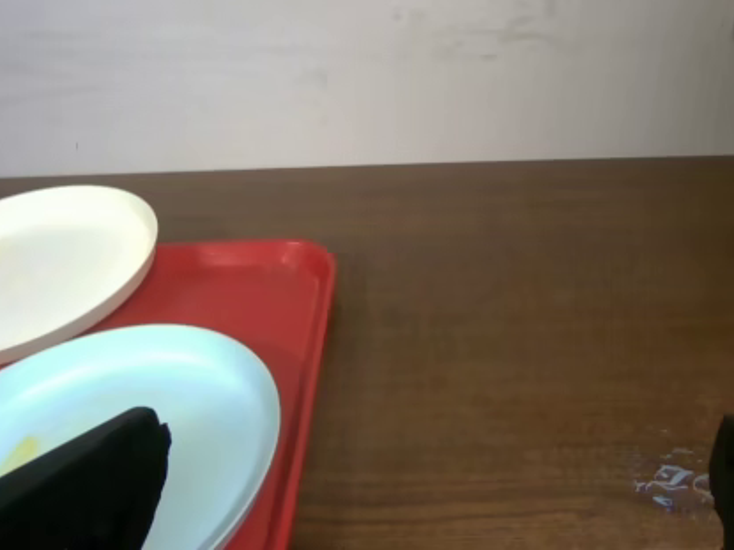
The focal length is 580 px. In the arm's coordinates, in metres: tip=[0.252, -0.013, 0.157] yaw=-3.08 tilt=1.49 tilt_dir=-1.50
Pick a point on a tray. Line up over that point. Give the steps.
Tray: at (308, 320)
Spot straight below the gripper: below the picture
Gap right in the picture ≈ -0.092 m
Gap up in the picture ≈ 0.241 m
Picture right, in the arm's axes = (cos(yaw), sin(yaw)) = (cos(-3.08), sin(-3.08)) = (-0.998, -0.062)
Picture up, in the arm's axes = (-sin(yaw), cos(yaw)) = (0.062, -0.998)
Move = gap right × picture right + gap up × picture up = -0.092 × (-0.998, -0.062) + 0.241 × (0.062, -0.998) = (0.107, -0.235) m
Goal = tip + move = (0.252, -0.013) + (0.107, -0.235) = (0.359, -0.248) m
Length of the move = √(0.107² + (-0.235)²) = 0.258 m
Lined up to begin with (within 0.02 m)? 0.258 ≥ 0.02, so no
